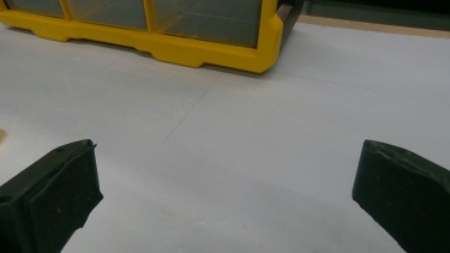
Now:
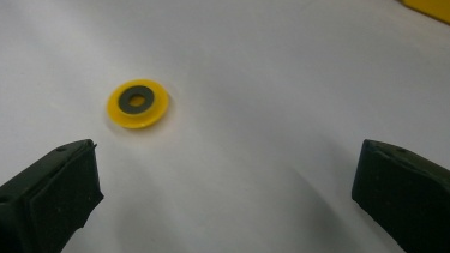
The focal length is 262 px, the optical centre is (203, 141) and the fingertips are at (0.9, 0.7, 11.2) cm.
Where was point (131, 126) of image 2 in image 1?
out of view
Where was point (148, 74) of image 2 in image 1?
out of view
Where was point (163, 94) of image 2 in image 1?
out of view
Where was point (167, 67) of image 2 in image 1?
[5, 117]
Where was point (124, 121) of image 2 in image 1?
out of view
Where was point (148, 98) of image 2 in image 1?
out of view
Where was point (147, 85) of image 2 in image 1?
out of view
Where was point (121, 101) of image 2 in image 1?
out of view
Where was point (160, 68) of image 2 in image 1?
out of view
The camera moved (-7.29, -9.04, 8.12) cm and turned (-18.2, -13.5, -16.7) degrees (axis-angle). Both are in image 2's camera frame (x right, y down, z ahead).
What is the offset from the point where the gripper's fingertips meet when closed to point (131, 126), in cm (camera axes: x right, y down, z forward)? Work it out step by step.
In image 1: out of view, so can't triangulate
Depth by eye ≈ 11.9 cm
Right of the camera = (x - centre x) · depth / focal length = (131 - 203) · 11.9 / 262 = -3.3 cm
Down from the camera = (y - centre y) · depth / focal length = (126 - 141) · 11.9 / 262 = -0.7 cm
Offset = (right, down, depth) - fingertips = (-3.3, -0.7, 11.9) - (0.9, 0.7, 11.2) = (-4.2, -1.4, 0.7) cm
Would closing now pinch that exact spot? maybe
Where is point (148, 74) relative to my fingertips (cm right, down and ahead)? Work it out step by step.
In image 1: out of view, so can't triangulate
Depth by eye ≈ 14.4 cm
Right of the camera = (x - centre x) · depth / focal length = (148 - 203) · 14.4 / 262 = -3.0 cm
Down from the camera = (y - centre y) · depth / focal length = (74 - 141) · 14.4 / 262 = -3.7 cm
Offset = (right, down, depth) - fingertips = (-3.0, -3.7, 14.4) - (0.9, 0.7, 11.2) = (-3.9, -4.4, 3.2) cm
Would closing now pinch that exact spot? no
